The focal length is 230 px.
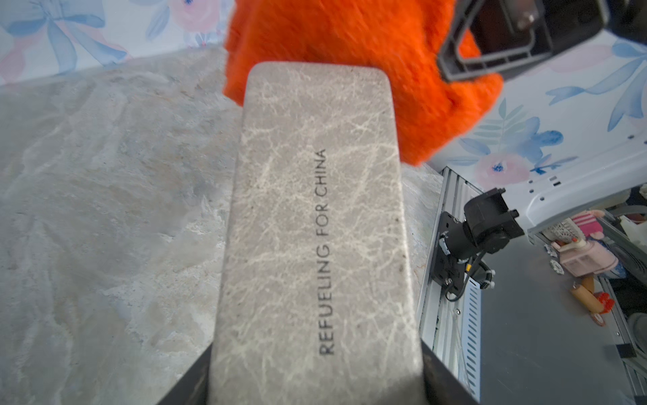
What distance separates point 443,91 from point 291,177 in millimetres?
85

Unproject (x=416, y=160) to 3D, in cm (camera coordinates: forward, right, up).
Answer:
(13.0, 5.6, 2.5)

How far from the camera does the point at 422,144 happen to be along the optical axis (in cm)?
12.3

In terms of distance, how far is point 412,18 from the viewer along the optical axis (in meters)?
0.10

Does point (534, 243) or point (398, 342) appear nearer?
point (398, 342)

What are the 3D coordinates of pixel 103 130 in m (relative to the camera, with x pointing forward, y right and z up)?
(0.361, -0.343, 0.113)

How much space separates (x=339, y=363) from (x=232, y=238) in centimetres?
5.0

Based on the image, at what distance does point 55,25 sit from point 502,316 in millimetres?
945

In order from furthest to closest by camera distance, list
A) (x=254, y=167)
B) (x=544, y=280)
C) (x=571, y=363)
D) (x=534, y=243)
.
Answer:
(x=534, y=243) > (x=544, y=280) > (x=571, y=363) > (x=254, y=167)

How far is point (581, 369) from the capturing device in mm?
459

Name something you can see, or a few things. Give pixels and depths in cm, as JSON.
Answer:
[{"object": "orange cloth", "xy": [367, 52], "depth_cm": 10.5}, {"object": "grey eyeglass case", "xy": [315, 228], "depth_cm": 8.1}]

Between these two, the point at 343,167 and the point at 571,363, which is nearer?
the point at 343,167

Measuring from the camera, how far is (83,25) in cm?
39.8

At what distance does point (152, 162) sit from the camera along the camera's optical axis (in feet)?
1.19

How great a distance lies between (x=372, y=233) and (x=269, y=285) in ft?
0.13

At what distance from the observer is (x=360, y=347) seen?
0.221 ft

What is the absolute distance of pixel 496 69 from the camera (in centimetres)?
12.1

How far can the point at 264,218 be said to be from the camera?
0.08m
